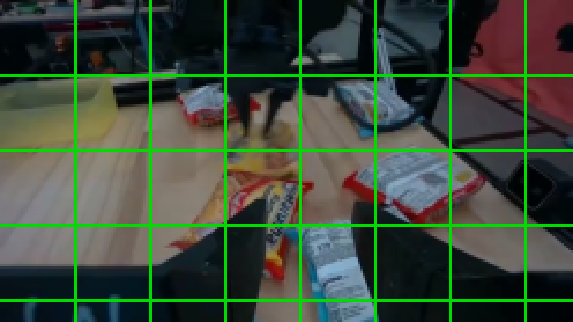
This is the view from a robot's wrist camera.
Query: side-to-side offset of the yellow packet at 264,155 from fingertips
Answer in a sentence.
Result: Centering the tool tip on the yellow packet at 264,155 calls for a sideways translation of 1.7 in left.
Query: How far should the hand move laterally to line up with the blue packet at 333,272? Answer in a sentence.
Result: The sideways correction needed to align the end effector with the blue packet at 333,272 is 1.1 in right.
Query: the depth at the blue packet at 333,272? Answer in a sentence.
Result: From where the picture was taken, the blue packet at 333,272 is about 9.7 in away.
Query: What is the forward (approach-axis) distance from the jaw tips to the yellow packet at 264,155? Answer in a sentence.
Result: The along-axis distance from the fingertips to the yellow packet at 264,155 works out to 10.6 in.
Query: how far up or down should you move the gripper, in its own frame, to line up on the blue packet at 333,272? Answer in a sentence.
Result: According to the wrist camera, the blue packet at 333,272 sits relative to the claw's center line at 4.6 in down.
